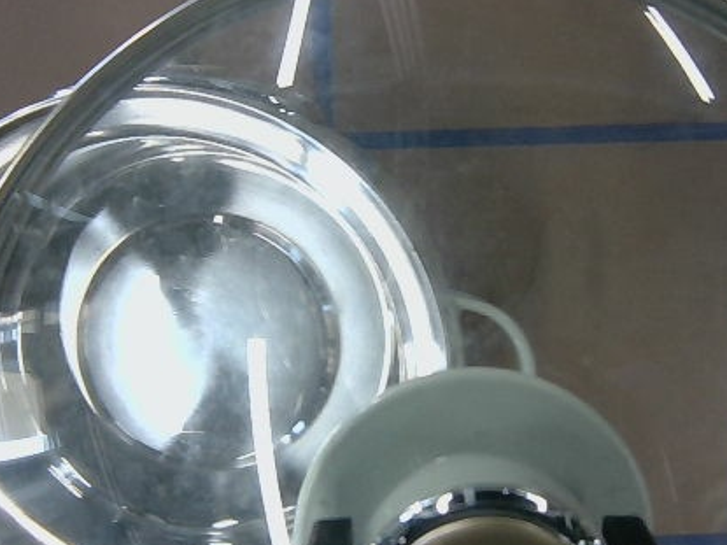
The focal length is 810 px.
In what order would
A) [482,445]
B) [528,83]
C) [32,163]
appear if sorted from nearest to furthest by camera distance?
[482,445], [32,163], [528,83]

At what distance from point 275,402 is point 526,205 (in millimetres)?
201

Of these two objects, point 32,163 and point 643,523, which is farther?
point 32,163

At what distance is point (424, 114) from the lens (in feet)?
1.331

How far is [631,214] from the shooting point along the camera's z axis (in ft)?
1.398

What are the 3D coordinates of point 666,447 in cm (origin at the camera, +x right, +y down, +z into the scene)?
(17.1, 9.9, 44.8)

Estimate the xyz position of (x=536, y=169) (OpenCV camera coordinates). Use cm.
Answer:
(9.3, -5.5, 42.7)

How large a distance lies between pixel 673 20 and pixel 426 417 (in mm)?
112

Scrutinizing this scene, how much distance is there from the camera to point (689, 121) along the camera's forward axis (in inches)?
15.77

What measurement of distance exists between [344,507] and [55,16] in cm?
37.2

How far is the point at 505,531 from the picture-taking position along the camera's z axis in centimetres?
13.2

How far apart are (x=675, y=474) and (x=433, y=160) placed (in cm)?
22.3

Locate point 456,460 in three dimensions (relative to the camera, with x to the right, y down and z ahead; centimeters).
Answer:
(1.8, 3.6, 15.6)

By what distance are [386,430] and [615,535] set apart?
0.155 feet

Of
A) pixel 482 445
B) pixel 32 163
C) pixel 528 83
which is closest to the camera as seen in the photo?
pixel 482 445

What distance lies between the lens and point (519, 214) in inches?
16.91

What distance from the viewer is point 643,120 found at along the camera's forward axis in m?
0.406

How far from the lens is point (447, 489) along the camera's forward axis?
5.62 inches

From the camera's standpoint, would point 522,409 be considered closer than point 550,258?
Yes

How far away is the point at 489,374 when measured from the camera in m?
0.163

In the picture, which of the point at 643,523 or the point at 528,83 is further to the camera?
the point at 528,83

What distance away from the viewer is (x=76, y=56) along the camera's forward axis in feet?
1.450
